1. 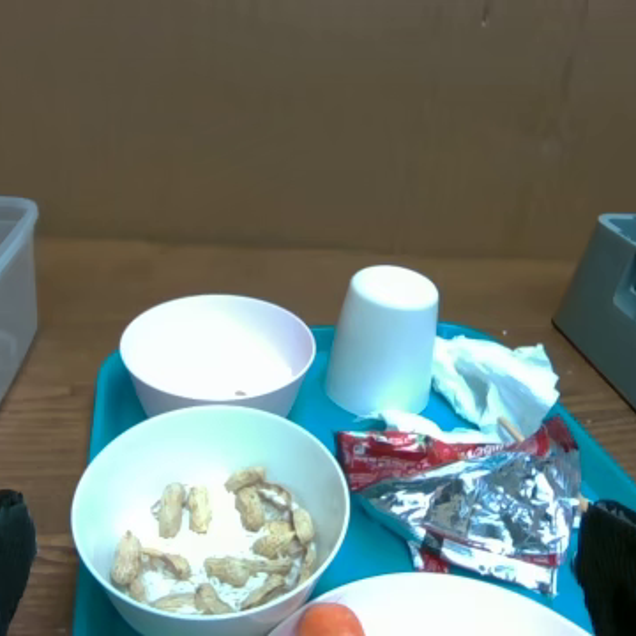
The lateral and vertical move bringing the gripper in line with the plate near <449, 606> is 6.2 centimeters to the right and 14.7 centimeters down.
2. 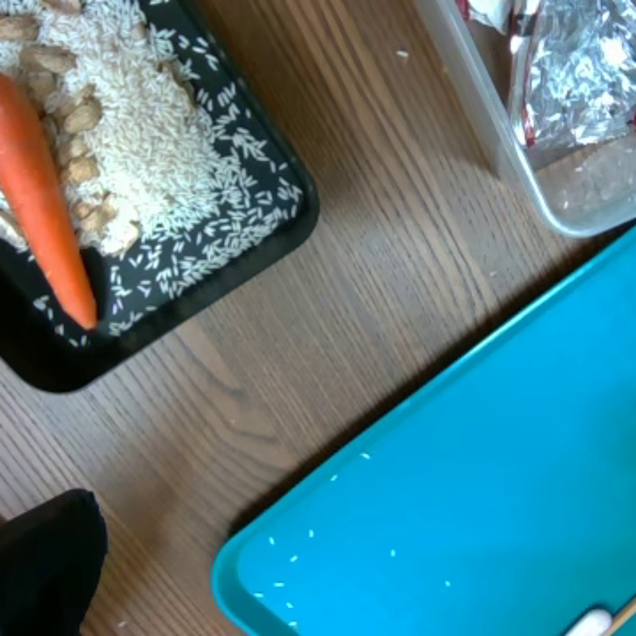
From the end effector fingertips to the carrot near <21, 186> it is 26.8 centimeters.
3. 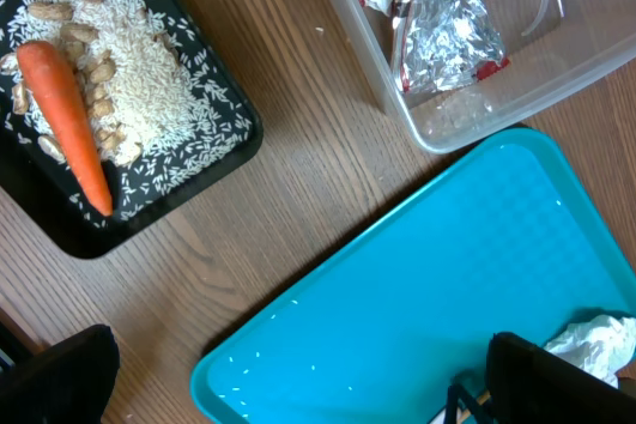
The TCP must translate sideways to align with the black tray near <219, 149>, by 6.9 centimeters to the left.
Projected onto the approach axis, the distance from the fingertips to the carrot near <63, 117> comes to 20.5 centimeters.
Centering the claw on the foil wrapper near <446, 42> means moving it 10.4 centimeters to the right and 5.7 centimeters up.
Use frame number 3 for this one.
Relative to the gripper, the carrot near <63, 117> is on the left.
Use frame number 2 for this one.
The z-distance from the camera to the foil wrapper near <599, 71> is 28.3 centimeters.
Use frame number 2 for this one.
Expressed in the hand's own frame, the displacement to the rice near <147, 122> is 11.9 centimeters to the left, 3.4 centimeters up and 23.8 centimeters forward.
